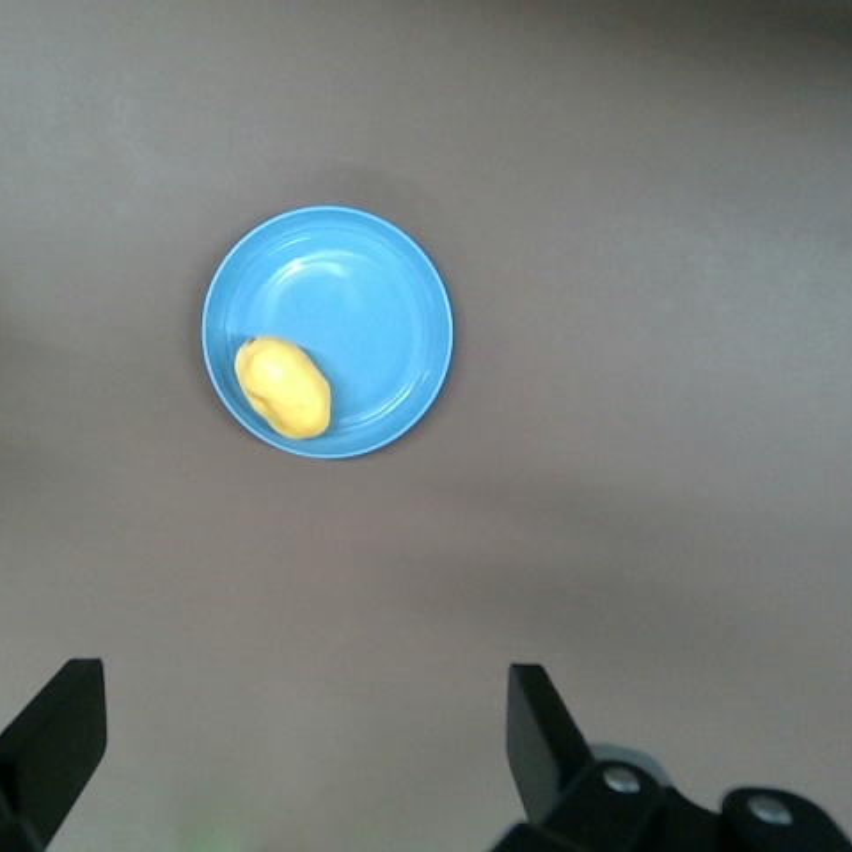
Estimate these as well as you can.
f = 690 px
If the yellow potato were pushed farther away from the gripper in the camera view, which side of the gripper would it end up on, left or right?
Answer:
left
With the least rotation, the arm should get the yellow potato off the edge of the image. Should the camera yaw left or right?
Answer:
right
